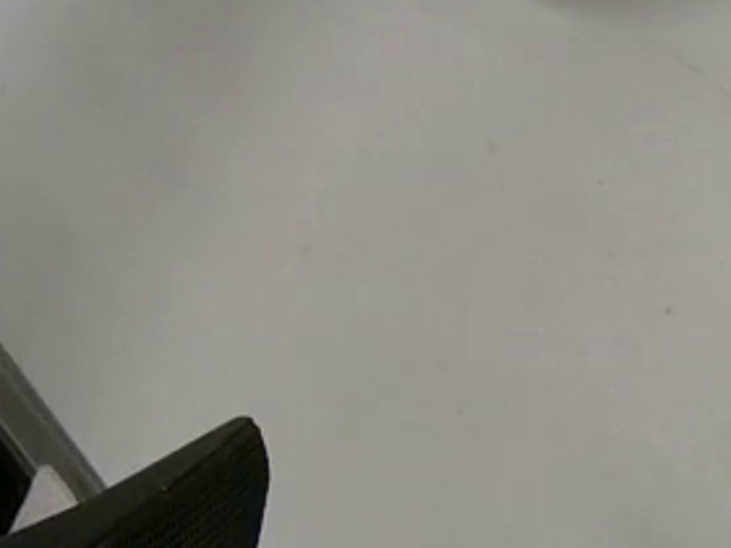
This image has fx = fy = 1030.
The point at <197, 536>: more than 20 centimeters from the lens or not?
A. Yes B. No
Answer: B
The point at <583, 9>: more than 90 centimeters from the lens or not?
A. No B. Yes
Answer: A
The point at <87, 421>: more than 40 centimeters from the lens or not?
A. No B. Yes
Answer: B
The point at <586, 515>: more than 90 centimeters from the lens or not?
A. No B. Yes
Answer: A
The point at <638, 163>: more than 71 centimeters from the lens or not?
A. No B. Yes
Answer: A
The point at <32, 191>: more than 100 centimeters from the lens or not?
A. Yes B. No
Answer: B
